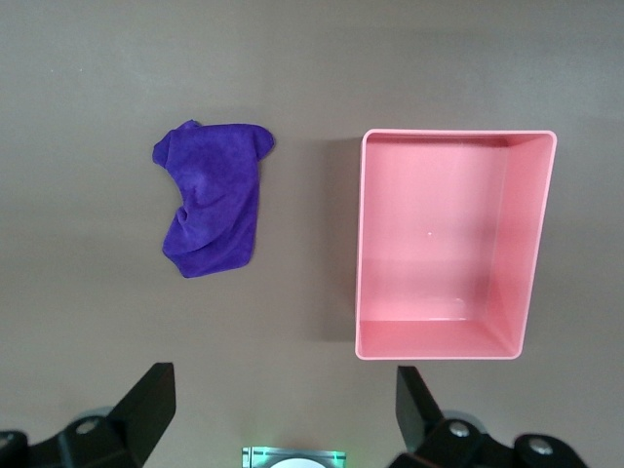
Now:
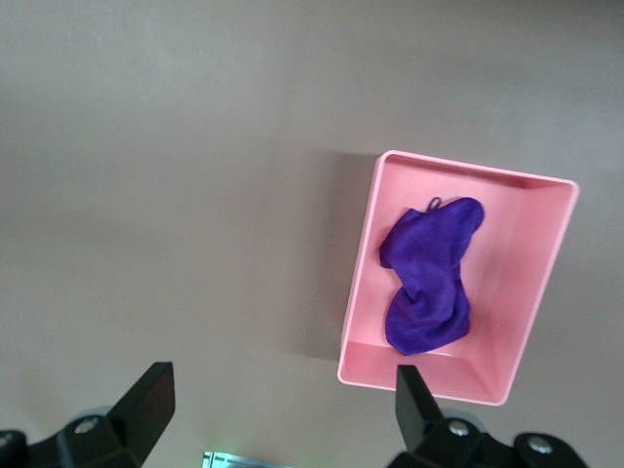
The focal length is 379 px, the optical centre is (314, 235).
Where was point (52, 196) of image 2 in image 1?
[60, 226]
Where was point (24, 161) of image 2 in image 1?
[30, 197]
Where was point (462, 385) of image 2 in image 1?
[477, 345]
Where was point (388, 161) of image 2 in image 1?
[370, 140]
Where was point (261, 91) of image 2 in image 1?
[241, 94]
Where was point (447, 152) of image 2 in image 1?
[427, 124]
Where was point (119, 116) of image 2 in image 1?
[111, 140]
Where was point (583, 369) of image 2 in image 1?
[594, 313]
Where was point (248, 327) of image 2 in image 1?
[264, 322]
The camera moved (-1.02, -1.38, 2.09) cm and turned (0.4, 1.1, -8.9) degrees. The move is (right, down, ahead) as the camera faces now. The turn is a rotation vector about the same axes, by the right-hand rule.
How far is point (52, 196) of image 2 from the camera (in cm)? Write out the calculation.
In image 1: (60, 226)
Lens distortion: small
With the camera's turn undone = (60, 226) rotated by (-0.4, -1.1, 8.9) degrees = (54, 188)
Parallax in y = 188 - 196 = -8 px, too small to triangulate
Estimated depth: about 57.0 cm
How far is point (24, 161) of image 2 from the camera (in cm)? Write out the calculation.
In image 1: (30, 197)
Lens distortion: small
With the camera's turn undone = (30, 197) rotated by (-0.4, -1.1, 8.9) degrees = (28, 155)
Parallax in y = 155 - 161 = -6 px, too small to triangulate
Estimated depth: about 55.7 cm
